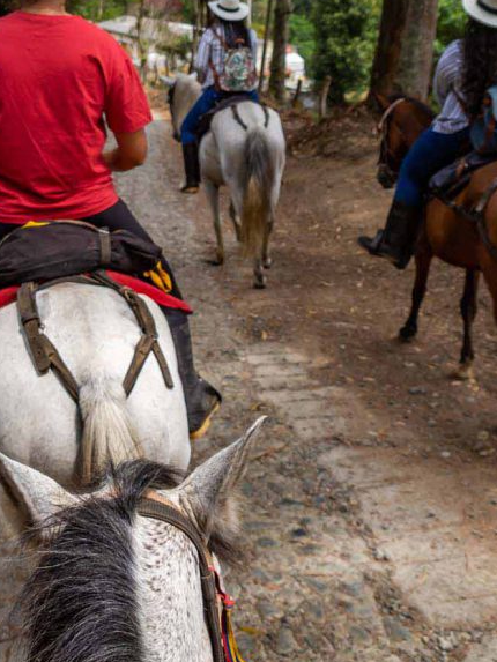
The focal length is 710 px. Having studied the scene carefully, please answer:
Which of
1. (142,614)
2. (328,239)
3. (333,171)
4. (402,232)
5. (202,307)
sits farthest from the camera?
(333,171)

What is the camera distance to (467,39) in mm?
4463

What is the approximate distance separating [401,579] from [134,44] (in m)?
39.6

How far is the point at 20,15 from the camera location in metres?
2.34

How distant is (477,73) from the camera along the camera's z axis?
446 centimetres

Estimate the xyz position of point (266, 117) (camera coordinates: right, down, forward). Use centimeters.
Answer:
(17, -203, 658)

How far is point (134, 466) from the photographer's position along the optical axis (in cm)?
154

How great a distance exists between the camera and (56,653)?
1.20 meters

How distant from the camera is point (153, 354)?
2212 mm

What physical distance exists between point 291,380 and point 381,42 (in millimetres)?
7551

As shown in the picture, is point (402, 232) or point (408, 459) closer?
point (408, 459)

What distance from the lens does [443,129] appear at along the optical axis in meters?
4.93

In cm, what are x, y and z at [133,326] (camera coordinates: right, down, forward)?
(-37, -2, 226)

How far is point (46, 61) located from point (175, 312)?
3.26 ft

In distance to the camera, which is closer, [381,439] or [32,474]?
[32,474]

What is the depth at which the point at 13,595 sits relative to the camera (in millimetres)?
3383

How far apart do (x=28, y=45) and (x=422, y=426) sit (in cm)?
349

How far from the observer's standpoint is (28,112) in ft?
7.69

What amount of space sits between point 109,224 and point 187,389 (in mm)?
697

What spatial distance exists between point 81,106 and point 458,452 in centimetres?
319

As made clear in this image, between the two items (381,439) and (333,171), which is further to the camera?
(333,171)

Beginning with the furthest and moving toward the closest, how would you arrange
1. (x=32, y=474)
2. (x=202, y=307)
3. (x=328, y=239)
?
(x=328, y=239)
(x=202, y=307)
(x=32, y=474)

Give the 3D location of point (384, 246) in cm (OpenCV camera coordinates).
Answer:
(109, -69, 571)
